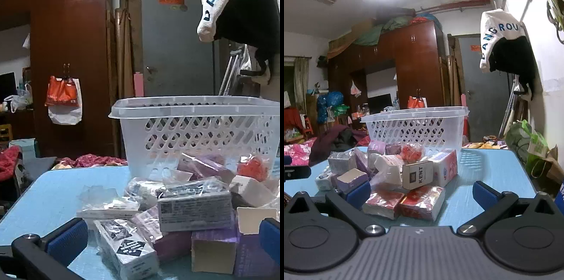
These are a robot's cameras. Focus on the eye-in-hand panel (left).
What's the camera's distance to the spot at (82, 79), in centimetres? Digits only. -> 243.1
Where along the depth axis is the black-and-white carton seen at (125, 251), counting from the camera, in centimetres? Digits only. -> 21.2
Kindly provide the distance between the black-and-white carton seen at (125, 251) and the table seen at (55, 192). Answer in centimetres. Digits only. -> 24.0
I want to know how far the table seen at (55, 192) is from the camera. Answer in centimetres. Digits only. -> 41.6
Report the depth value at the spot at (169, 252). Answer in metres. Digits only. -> 0.230
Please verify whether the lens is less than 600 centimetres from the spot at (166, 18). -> Yes
